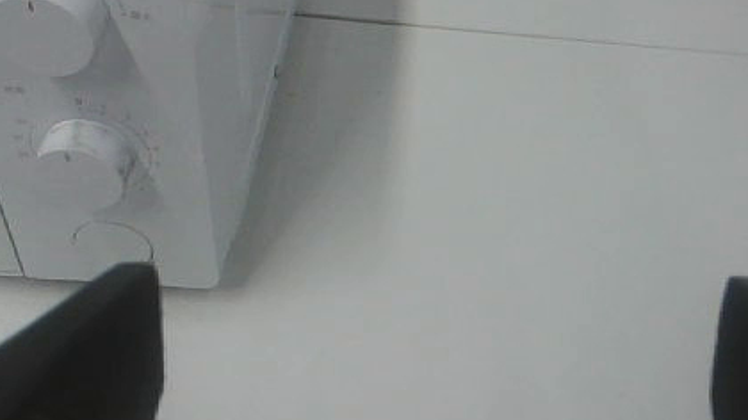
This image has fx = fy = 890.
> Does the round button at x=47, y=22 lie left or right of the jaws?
left
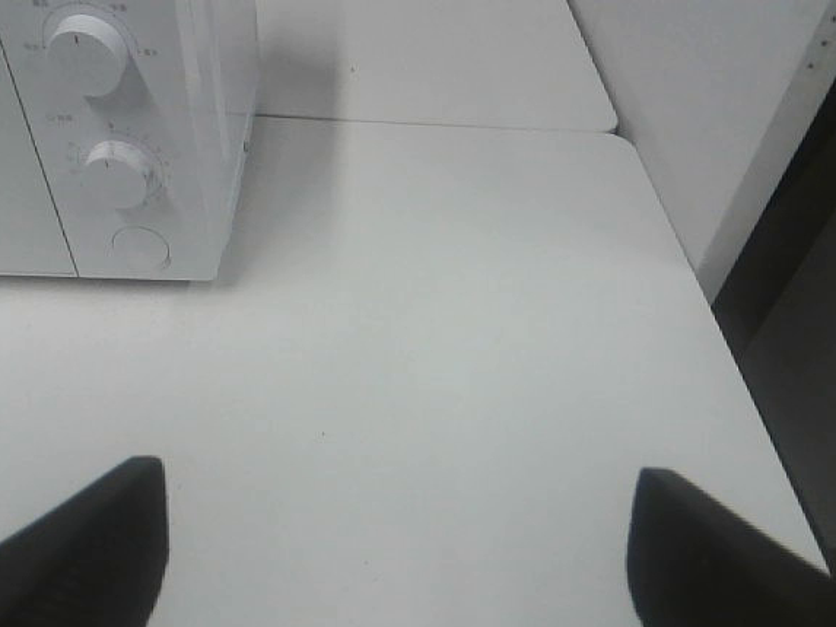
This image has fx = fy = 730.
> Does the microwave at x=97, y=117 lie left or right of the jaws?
left
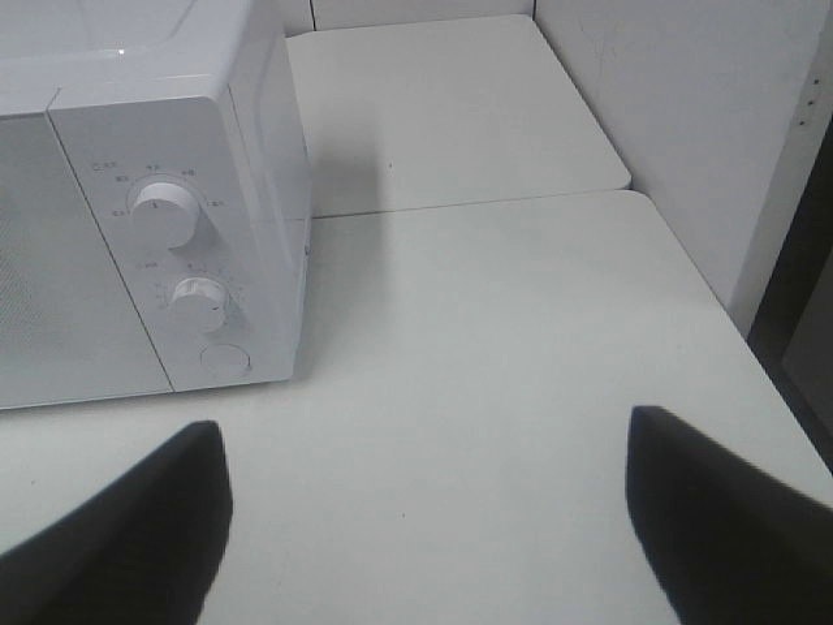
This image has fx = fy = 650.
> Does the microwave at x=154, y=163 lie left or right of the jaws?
left
